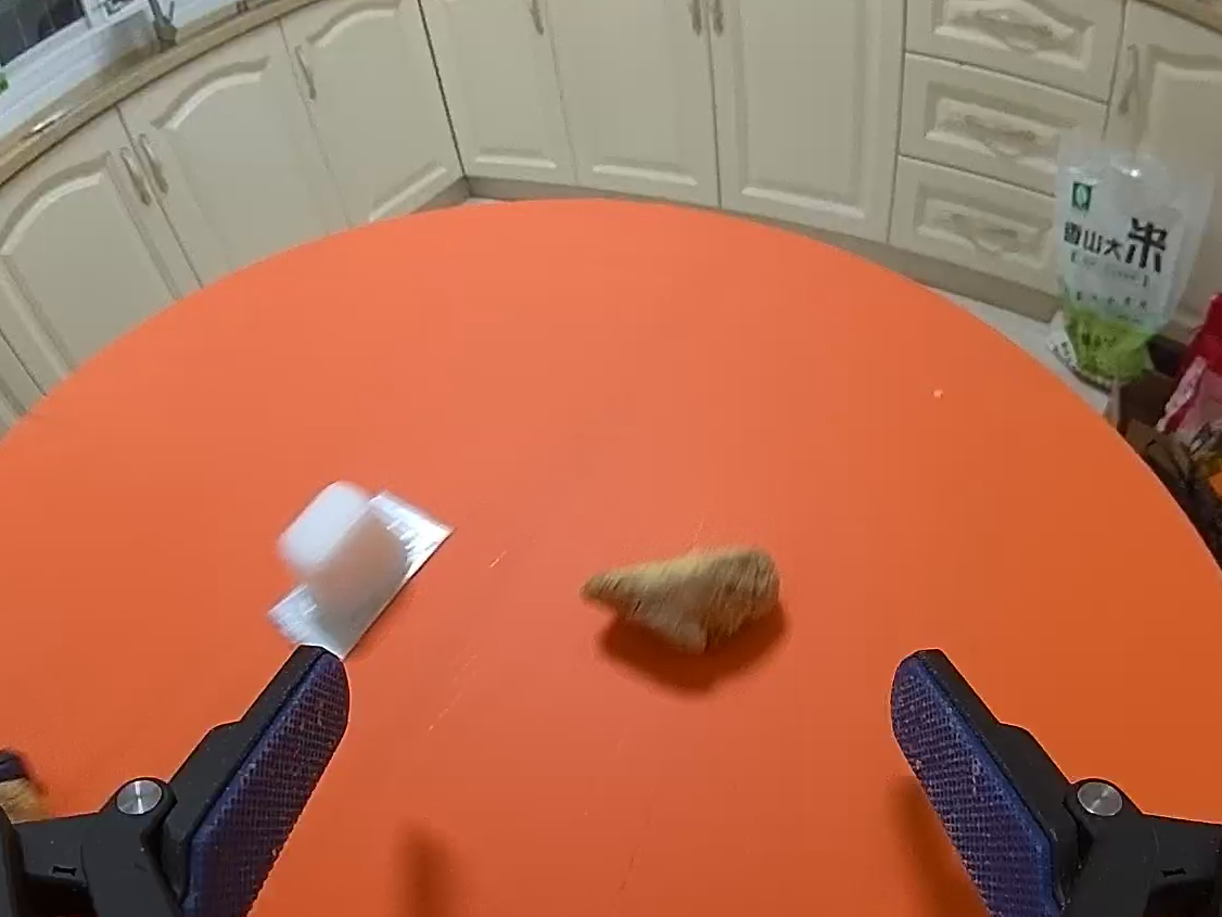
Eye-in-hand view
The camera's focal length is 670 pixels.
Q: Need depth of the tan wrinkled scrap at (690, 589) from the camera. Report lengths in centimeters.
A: 13.8
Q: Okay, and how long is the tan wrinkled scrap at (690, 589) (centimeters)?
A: 3.6
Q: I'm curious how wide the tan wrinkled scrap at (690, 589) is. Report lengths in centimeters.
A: 2.2
